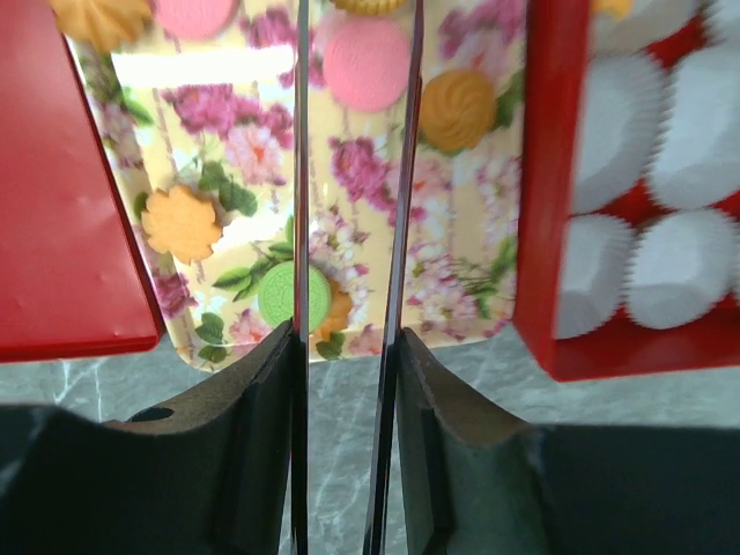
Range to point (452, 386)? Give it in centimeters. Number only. 9.3
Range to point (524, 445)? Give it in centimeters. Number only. 3.5
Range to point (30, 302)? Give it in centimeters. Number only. 27.9
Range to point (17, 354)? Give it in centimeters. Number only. 29.2
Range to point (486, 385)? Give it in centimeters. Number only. 33.0
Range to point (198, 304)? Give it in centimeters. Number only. 28.5
